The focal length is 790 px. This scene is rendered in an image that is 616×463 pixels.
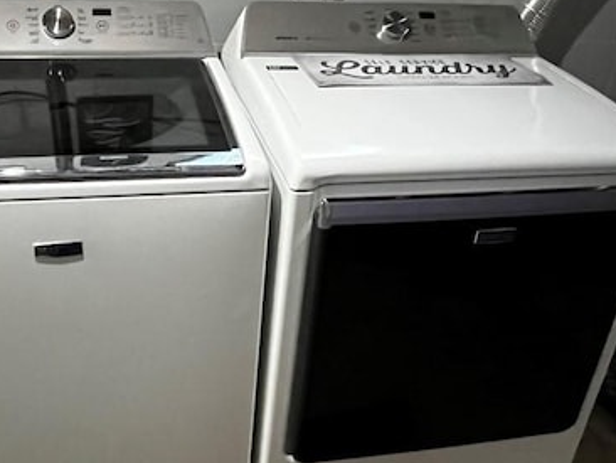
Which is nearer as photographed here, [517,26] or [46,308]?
[46,308]

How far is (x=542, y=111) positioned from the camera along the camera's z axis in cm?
141

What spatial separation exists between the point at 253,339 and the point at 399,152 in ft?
1.30

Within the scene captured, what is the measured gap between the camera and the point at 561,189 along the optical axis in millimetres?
1299

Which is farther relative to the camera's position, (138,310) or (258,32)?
(258,32)

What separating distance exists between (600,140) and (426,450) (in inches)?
25.9

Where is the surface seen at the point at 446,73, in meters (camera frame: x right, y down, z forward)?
(0.27, -0.31, 1.54)

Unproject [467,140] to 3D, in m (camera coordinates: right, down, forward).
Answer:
(0.25, -0.15, 1.27)

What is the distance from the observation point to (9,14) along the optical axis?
1471 mm

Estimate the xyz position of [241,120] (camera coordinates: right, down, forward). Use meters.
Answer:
(-0.11, -0.19, 1.32)

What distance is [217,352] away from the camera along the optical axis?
131cm

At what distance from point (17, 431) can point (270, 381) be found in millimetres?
434

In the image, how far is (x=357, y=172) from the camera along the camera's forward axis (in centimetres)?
118

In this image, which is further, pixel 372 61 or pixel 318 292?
pixel 372 61

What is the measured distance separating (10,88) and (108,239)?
0.44m

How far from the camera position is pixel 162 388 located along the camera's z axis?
1317mm

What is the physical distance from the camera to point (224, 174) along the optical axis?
1.18 metres

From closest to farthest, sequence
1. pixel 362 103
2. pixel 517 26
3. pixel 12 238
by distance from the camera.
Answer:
pixel 12 238, pixel 362 103, pixel 517 26

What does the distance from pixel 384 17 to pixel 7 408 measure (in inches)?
40.7

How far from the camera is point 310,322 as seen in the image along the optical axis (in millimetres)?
1279

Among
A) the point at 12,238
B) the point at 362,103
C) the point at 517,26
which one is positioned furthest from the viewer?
the point at 517,26

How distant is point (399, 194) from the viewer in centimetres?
122

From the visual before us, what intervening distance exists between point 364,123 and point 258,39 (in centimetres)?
37
